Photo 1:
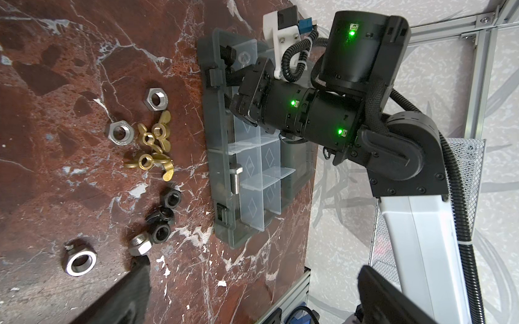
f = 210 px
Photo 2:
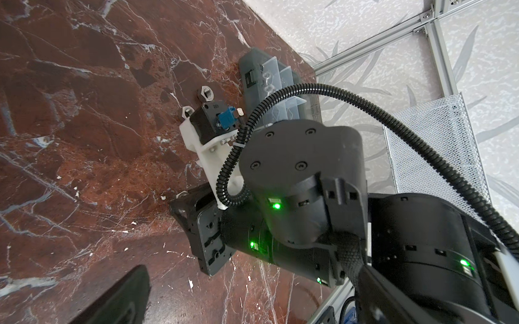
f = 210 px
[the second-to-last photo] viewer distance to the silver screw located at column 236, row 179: 34.4 centimeters
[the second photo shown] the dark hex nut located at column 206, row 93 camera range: 34.3 centimeters
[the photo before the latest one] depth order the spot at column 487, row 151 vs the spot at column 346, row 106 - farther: the spot at column 487, row 151
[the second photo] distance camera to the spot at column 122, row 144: 23.5 centimeters
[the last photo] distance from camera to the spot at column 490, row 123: 56.3 centimeters
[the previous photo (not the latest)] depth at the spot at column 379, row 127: 19.0 centimeters
